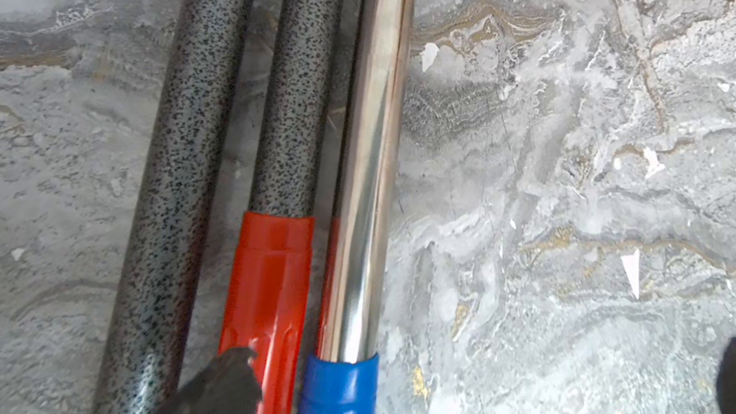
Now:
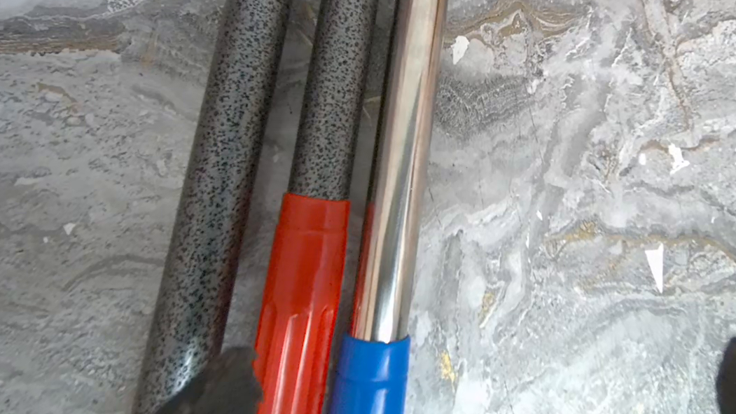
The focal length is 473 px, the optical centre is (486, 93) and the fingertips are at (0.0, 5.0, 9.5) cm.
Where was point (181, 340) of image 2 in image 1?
[135, 369]
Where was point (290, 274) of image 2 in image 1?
[252, 295]
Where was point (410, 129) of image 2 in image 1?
[376, 141]
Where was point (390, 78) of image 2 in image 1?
[355, 89]
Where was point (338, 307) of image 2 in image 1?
[303, 326]
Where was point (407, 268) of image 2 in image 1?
[375, 283]
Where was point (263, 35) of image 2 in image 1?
[218, 48]
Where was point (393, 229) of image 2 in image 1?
[359, 243]
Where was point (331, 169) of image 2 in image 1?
[293, 185]
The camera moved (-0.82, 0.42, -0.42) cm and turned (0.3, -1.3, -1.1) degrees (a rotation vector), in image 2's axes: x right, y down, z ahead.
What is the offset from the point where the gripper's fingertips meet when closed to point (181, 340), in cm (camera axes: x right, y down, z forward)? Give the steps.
In image 1: (135, 369)
Lens distortion: small
Without the rotation = (135, 369) rotated by (-0.3, 1.3, 1.1) degrees = (145, 361)
Shift in x = 145 − 181 = -36 px
Pixels from centre = 145 − 486 = -341 px
Depth = (focal length × move right − pixels from centre × move ahead) ÷ shift = (473 × (-0.82) − (-341) × (-0.42)) ÷ (-36) = (-387.86 − 143.22) ÷ (-36) = -531.08 ÷ (-36) = 14.8 cm
Right of the camera ≈ -9.5 cm
Down from the camera ≈ 7.2 cm
Offset = (right, down, depth) − fingertips = (-9.5, 7.2, 14.8) − (0.0, 5.0, 9.5) = (-9.5, 2.2, 5.3) cm
If I closed now, would that point be between the fingertips? no
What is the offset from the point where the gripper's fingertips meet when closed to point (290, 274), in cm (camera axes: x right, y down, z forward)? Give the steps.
In image 1: (252, 295)
Lens distortion: small
Without the rotation = (252, 295) rotated by (-0.3, 1.3, 1.1) degrees = (261, 291)
Shift in x = 261 − 290 = -29 px
Pixels from centre = 261 − 486 = -225 px
Depth = (focal length × move right − pixels from centre × move ahead) ÷ shift = (473 × (-0.82) − (-225) × (-0.42)) ÷ (-29) = (-387.86 − 94.5) ÷ (-29) = -482.36 ÷ (-29) = 16.6 cm
Right of the camera ≈ -6.8 cm
Down from the camera ≈ 5.9 cm
Offset = (right, down, depth) − fingertips = (-6.8, 5.9, 16.6) − (0.0, 5.0, 9.5) = (-6.8, 0.9, 7.1) cm
If I closed now, would that point be between the fingertips? no
